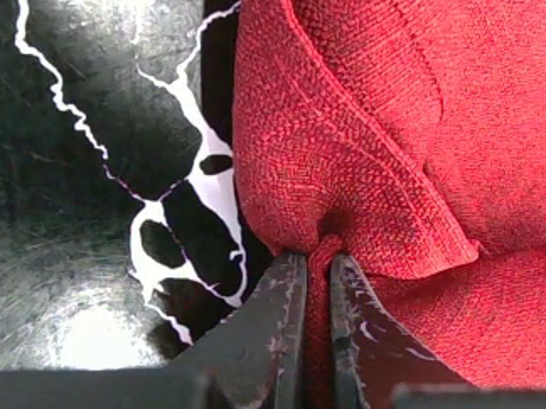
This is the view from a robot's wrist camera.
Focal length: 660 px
<question>what sideways move puts the gripper in line with the cloth at 524,61?
1. right by 5.2 cm 2. left by 5.2 cm</question>
<answer>1</answer>
<question>Find the depth of the cloth at 524,61.
1. 35.1 cm 2. 17.0 cm</question>
<answer>2</answer>
